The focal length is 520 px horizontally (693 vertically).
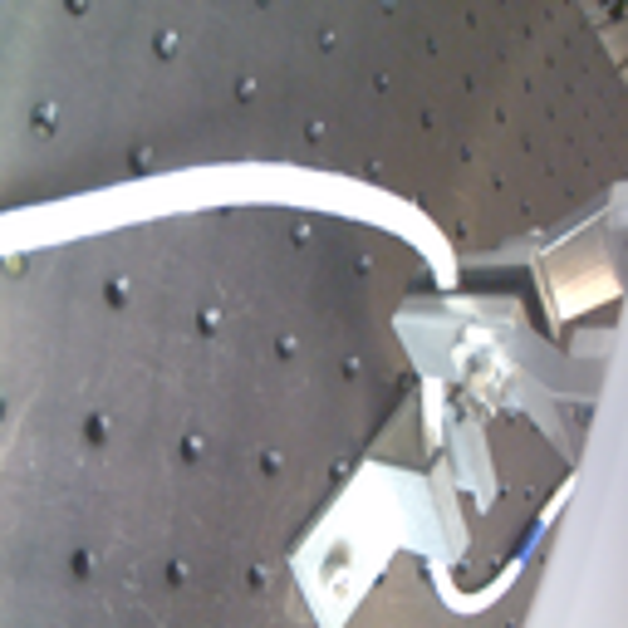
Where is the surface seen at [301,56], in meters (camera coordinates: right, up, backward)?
(-0.003, 0.062, -0.158)

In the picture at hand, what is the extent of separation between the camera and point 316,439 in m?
0.158

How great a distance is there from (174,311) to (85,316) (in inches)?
0.91

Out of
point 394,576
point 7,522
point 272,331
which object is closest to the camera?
point 7,522

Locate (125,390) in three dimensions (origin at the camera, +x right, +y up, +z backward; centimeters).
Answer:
(-4.6, -1.3, -12.2)

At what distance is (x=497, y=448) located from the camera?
0.218 m

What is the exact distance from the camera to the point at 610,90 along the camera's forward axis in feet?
1.076

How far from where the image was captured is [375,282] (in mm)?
174

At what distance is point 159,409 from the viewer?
128 mm

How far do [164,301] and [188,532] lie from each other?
4.6 centimetres

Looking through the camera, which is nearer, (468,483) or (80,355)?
(80,355)

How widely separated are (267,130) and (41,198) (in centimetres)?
6.7

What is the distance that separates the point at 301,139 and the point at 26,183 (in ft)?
0.268

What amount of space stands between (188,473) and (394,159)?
0.108 metres

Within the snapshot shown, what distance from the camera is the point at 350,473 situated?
6.48 inches

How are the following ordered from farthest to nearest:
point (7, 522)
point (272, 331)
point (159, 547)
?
point (272, 331), point (159, 547), point (7, 522)

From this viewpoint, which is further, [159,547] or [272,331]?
[272,331]

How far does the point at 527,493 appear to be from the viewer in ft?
0.785

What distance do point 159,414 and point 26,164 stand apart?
57mm

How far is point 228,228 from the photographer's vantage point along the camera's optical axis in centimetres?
14.1

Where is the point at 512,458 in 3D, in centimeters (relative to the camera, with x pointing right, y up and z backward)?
(9.3, -4.9, -22.6)

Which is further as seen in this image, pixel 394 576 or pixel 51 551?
pixel 394 576

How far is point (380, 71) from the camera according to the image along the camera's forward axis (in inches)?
7.05
